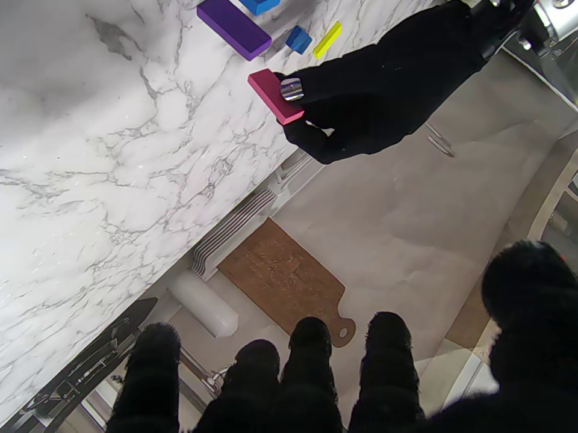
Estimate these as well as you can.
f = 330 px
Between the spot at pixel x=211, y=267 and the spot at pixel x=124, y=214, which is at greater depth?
The spot at pixel x=211, y=267.

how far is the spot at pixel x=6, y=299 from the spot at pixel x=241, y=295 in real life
0.458m.

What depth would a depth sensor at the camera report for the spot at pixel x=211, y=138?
0.355m.

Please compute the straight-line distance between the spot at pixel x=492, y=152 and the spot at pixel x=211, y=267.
0.865m.

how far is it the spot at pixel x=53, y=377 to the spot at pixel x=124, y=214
0.416m.

